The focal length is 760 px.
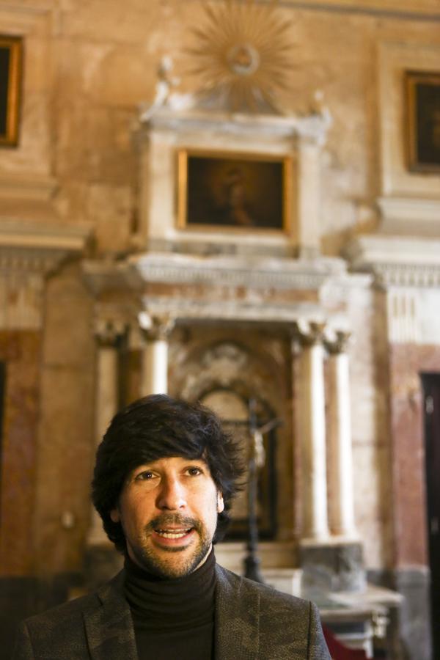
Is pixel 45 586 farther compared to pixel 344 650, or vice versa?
pixel 45 586

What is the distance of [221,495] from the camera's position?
2.02m

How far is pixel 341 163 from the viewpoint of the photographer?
8.59 m

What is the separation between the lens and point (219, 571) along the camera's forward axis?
1909 mm

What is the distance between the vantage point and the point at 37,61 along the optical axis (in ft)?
26.9

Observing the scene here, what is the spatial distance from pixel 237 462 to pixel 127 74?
710cm

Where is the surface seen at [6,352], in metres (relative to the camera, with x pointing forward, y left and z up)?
(7.80, 2.19, -0.23)

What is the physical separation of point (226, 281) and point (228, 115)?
1.69 metres

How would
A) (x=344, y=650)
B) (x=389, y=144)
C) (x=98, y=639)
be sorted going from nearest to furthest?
(x=98, y=639), (x=344, y=650), (x=389, y=144)

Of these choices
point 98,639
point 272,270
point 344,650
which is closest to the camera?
point 98,639

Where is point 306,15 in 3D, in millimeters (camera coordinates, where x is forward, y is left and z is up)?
(8766, -990, 3611)

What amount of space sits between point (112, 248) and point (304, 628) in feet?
21.5

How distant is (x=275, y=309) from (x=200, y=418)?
5.53 metres

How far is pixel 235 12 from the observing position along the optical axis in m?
8.58

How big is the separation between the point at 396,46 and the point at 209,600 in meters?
8.28

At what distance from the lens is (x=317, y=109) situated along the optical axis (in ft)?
25.5

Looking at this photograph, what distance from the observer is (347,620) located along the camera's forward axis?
634cm

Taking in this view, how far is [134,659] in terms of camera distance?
5.52 feet

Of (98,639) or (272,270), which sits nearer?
(98,639)

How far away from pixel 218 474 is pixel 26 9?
302 inches

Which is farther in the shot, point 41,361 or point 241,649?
point 41,361

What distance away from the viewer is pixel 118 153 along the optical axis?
26.9ft

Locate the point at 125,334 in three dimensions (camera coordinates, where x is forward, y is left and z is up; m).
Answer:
(7.69, 0.96, -0.05)
